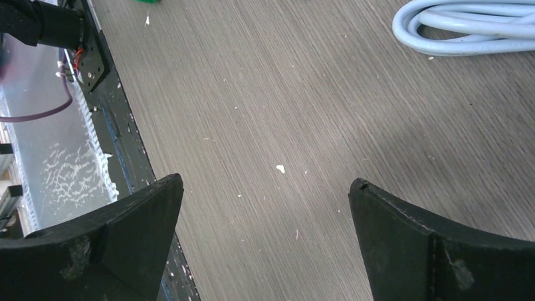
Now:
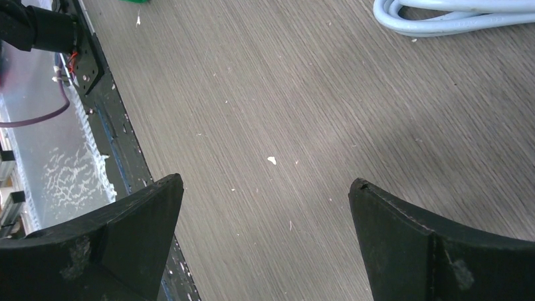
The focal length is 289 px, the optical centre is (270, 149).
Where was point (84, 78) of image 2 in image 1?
[89, 75]
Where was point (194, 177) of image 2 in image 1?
[199, 180]
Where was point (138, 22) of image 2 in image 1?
[147, 22]
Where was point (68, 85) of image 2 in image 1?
[71, 81]
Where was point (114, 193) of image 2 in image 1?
[116, 192]
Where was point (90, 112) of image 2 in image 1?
[93, 110]
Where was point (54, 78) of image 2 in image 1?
[58, 73]
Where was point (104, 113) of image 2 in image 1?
[108, 111]
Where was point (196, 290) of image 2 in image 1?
[197, 293]
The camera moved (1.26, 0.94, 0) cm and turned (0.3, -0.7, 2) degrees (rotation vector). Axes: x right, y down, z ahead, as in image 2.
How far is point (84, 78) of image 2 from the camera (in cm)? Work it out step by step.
Match in image 1: (89, 75)
Lens distortion: small
Without the rotation = (89, 75) rotated by (-0.3, 0.7, -2) degrees = (92, 83)
Shift in x = 92 - 84 = 8 px, too small to triangulate
Depth ≈ 46.2 cm
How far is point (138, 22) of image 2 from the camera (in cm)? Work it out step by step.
Match in image 1: (147, 22)
Lens distortion: small
Without the rotation = (147, 22) rotated by (-0.3, 0.7, -2) degrees = (147, 29)
Shift in x = 147 - 138 = 9 px, too small to triangulate
Depth ≈ 38.8 cm
